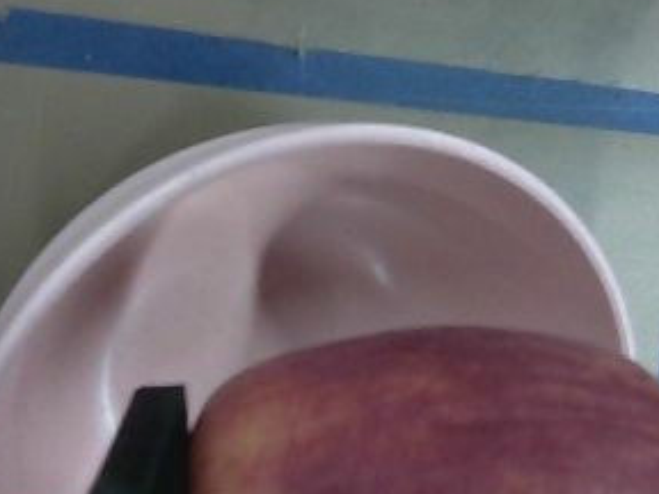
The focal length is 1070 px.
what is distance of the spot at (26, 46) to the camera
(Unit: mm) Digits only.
189

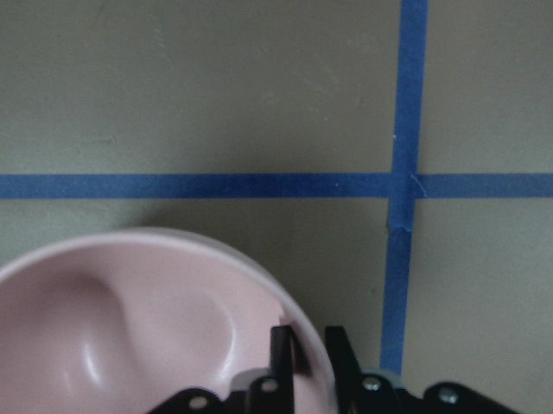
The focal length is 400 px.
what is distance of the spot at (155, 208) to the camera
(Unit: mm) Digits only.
165

